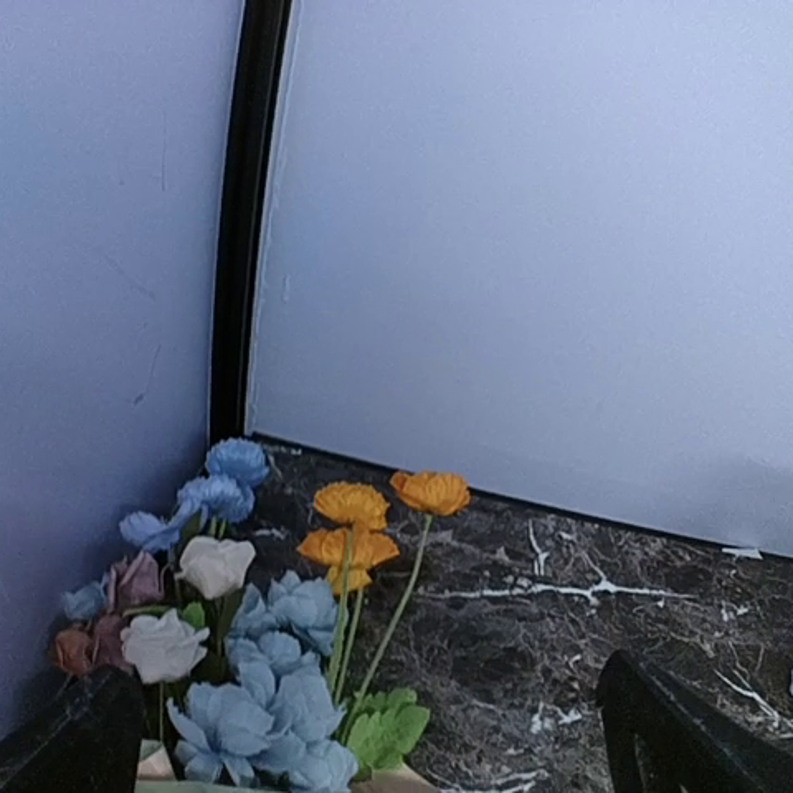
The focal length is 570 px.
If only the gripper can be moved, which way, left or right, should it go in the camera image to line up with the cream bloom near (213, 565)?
left
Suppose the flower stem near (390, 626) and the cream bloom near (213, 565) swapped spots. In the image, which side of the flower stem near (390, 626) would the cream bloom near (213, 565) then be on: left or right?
right
